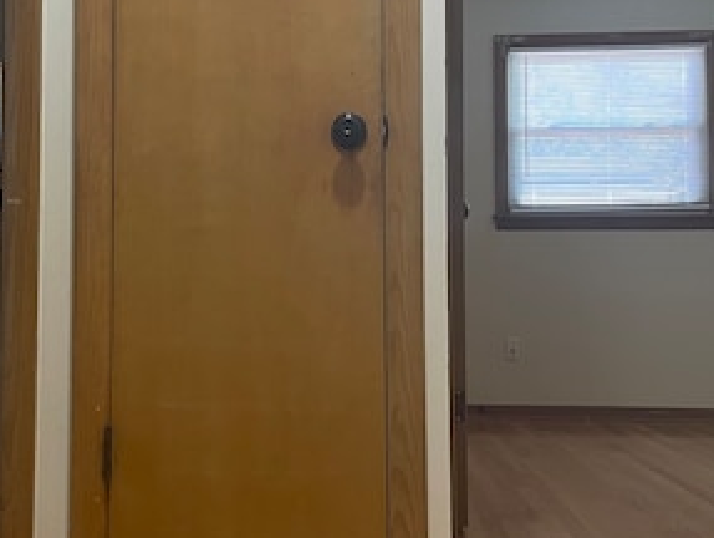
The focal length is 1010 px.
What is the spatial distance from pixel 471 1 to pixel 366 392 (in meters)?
4.15

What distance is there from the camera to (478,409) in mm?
5433

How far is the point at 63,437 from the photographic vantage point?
6.01 ft

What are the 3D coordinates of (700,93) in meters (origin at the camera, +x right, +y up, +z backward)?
(1.81, 0.94, -5.53)

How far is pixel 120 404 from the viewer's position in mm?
1827

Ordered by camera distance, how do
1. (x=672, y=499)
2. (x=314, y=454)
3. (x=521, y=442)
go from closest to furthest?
(x=314, y=454) → (x=672, y=499) → (x=521, y=442)

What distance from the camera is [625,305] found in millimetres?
5454

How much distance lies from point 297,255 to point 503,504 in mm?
1698

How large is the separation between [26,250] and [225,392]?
0.46 meters

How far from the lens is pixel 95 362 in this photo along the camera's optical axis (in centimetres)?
183

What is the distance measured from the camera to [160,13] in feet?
6.02

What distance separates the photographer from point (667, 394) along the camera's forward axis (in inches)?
214

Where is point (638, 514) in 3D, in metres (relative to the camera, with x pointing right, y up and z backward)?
(0.82, -0.72, -3.12)

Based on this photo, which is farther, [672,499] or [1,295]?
[672,499]

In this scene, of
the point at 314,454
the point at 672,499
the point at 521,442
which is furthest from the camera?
the point at 521,442

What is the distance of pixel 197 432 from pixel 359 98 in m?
0.67

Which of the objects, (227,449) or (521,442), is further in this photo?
(521,442)

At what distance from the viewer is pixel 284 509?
71.7 inches

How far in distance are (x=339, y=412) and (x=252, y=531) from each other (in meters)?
0.26

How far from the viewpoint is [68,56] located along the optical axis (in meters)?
1.84

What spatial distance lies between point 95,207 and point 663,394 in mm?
4214

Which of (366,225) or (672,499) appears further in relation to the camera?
(672,499)

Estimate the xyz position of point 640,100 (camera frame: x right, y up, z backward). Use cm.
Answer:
(150, 91, -554)
